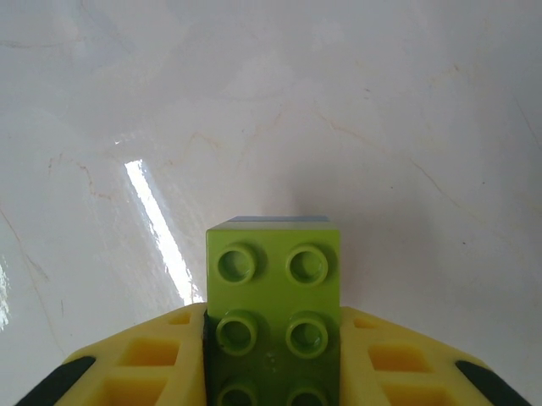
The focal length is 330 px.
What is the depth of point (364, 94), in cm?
14.1
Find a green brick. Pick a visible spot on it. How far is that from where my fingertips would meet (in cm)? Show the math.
Where the fingertips would meet: at (274, 321), depth ~ 9.4 cm
Green brick: at (273, 342), depth ~ 7.4 cm
Forward = object depth - fingertip depth = 7.4 - 9.4 = -2.0 cm
Right of the fingertips ~ 0.0 cm
Down from the fingertips ~ -0.2 cm
Total distance = sqrt(forward**2 + right**2 + down**2) = sqrt((-2.0)**2 + 0.0**2 + (-0.2)**2) = 2.0 cm
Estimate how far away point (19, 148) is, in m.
0.159
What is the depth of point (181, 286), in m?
0.155
